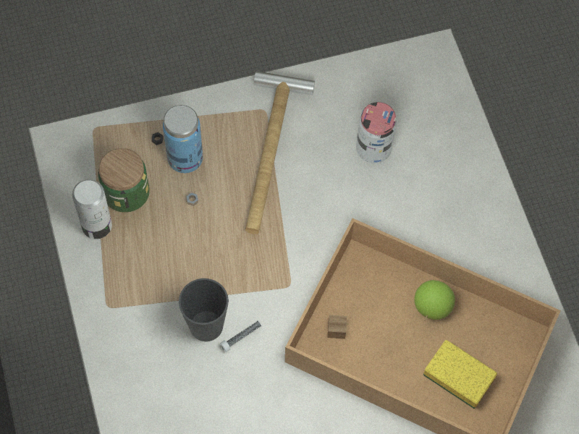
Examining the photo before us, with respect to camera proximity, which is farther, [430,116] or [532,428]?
[430,116]

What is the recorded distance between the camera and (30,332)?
317.9cm

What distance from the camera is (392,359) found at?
7.170ft

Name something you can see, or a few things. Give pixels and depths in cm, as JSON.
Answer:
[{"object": "jar", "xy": [375, 132], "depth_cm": 224.6}, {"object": "hammer", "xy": [272, 138], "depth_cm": 233.7}]

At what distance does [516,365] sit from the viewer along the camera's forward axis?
2184mm

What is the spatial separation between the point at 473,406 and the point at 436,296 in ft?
0.62

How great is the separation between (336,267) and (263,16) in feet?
4.89

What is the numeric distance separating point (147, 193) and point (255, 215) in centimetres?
19.5

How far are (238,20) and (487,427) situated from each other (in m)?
1.76

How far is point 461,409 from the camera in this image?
7.052 feet

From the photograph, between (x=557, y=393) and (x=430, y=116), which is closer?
(x=557, y=393)

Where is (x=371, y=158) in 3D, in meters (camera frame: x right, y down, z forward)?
(0.147, -0.104, 2.327)

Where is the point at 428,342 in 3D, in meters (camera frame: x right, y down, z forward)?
(0.236, 0.212, 2.199)

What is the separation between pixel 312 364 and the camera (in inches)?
83.81

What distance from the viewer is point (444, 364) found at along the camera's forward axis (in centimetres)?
215.2

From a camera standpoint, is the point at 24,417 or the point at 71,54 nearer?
the point at 24,417

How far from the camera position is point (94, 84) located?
3484 mm

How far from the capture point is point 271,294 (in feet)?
7.33
